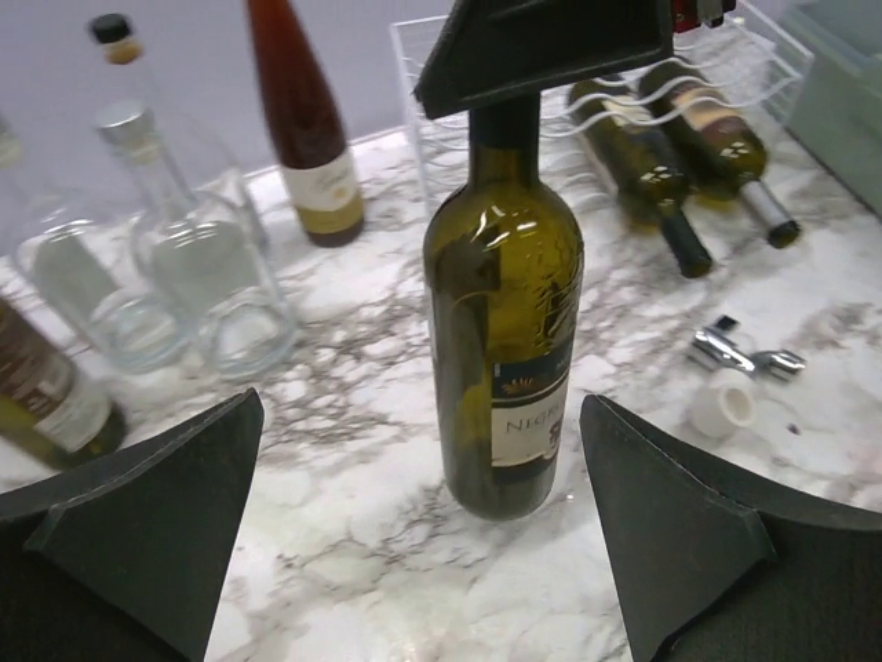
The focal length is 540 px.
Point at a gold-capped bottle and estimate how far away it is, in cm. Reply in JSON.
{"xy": [59, 417], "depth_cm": 40.0}
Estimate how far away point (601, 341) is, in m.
0.494
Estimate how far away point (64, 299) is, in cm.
43.4
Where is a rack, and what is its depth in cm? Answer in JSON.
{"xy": [754, 62], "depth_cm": 74.9}
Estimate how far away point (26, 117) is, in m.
0.561
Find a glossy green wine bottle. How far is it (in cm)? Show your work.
Position in the image: (631, 152)
Endpoints: (615, 195), (675, 157)
Size in the image = √((675 - 615)² + (195 - 157)²) = 71 px
Actual size ≈ 6.8 cm
Depth = focal length · actual size / size in the image = 540 · 6.8 / 71 = 51.7 cm
